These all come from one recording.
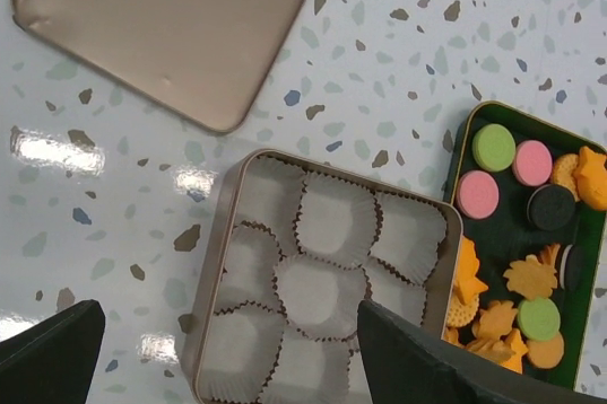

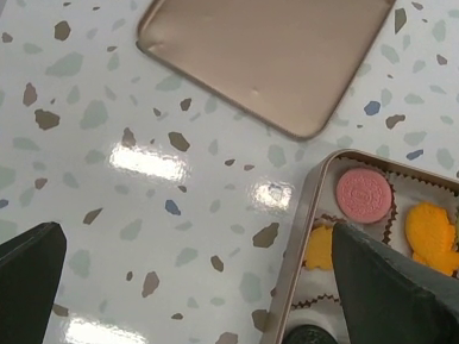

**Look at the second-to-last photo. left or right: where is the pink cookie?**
right

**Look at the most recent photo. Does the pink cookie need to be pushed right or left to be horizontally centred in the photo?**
left

